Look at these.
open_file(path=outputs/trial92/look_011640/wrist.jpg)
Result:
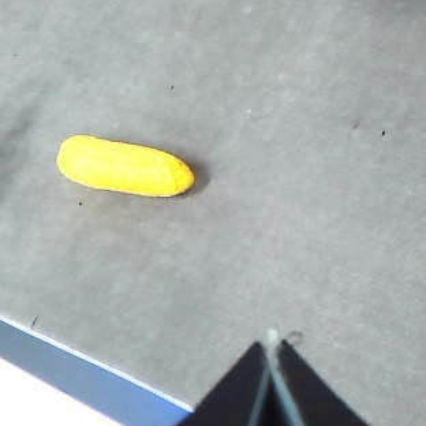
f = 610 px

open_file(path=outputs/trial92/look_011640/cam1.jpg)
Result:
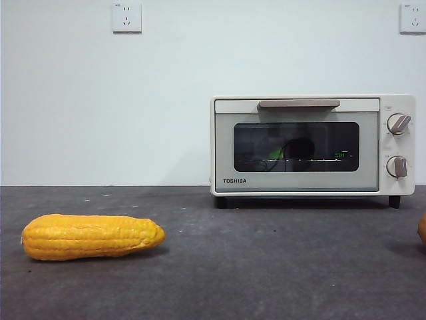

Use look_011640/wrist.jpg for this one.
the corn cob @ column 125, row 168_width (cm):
4
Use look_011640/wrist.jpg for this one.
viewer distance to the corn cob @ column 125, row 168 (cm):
51
